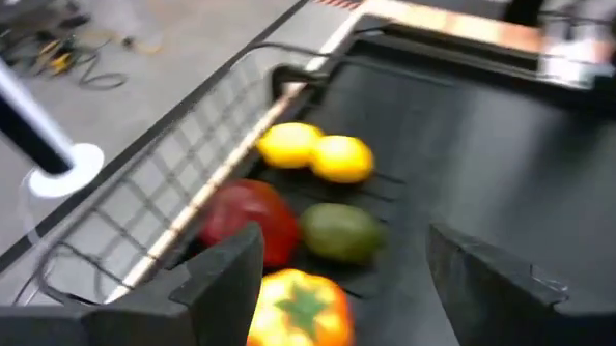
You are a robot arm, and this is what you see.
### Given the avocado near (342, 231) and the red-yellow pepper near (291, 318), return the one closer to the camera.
the red-yellow pepper

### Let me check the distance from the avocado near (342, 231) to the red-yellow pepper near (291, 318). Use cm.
~9.1 centimetres

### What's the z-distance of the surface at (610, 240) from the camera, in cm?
~32.2 centimetres

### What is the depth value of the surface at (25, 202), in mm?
~1489 millimetres

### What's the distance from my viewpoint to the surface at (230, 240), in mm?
~90 millimetres

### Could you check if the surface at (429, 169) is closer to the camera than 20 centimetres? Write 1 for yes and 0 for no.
0

